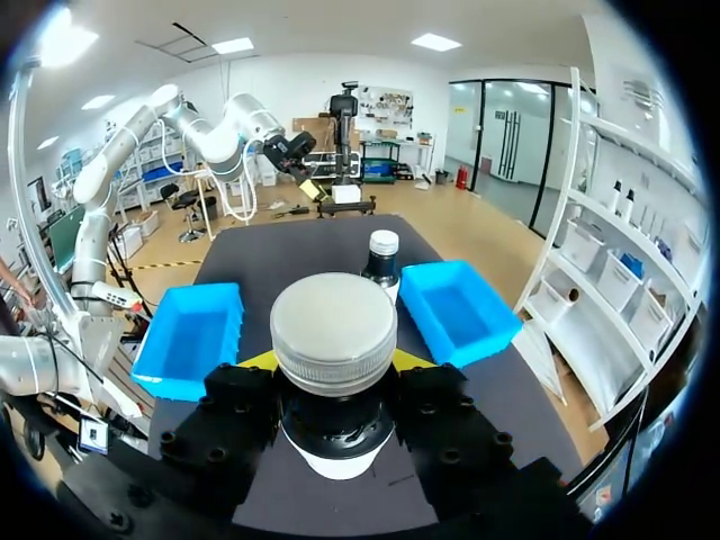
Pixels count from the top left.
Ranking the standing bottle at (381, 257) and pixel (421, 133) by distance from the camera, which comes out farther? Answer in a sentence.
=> Of the standing bottle at (381, 257) and pixel (421, 133), the more remote from the camera is pixel (421, 133).
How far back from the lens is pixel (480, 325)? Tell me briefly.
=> Pixel (480, 325) is at a depth of 0.43 metres.
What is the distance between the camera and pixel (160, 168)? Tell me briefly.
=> The z-distance from the camera to pixel (160, 168) is 3.09 metres.
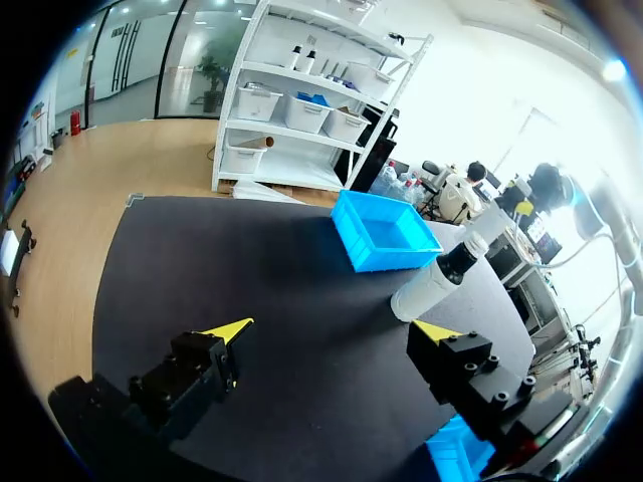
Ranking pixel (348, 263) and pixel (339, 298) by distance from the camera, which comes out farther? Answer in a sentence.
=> Of pixel (348, 263) and pixel (339, 298), the more remote from the camera is pixel (348, 263).
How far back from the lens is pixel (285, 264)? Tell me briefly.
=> Pixel (285, 264) is at a depth of 0.34 metres.
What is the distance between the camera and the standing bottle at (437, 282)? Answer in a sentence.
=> The z-distance from the camera to the standing bottle at (437, 282) is 0.29 metres.
